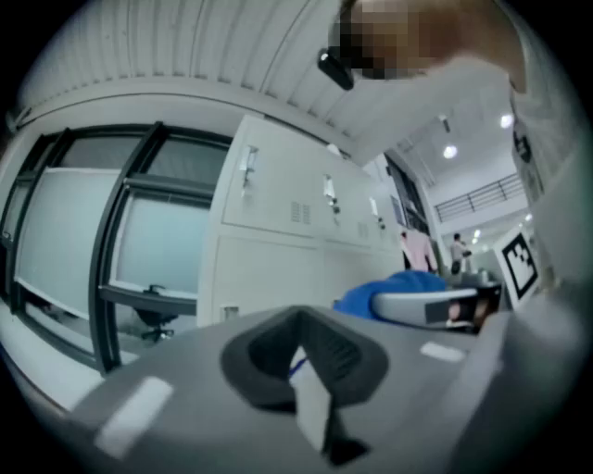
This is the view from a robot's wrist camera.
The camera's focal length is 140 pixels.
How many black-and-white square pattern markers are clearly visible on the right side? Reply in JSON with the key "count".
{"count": 1}
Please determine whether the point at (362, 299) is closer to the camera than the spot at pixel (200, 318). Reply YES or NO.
YES
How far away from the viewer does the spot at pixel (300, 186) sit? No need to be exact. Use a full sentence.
The spot at pixel (300, 186) has a depth from the camera of 432 mm.
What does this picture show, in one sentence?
A fisheye view of an indoor room with pale lockers, dark-framed windows, a grey surface in the foreground and a person leaning in at the upper right.
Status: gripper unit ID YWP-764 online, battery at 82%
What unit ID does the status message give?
YWP-764
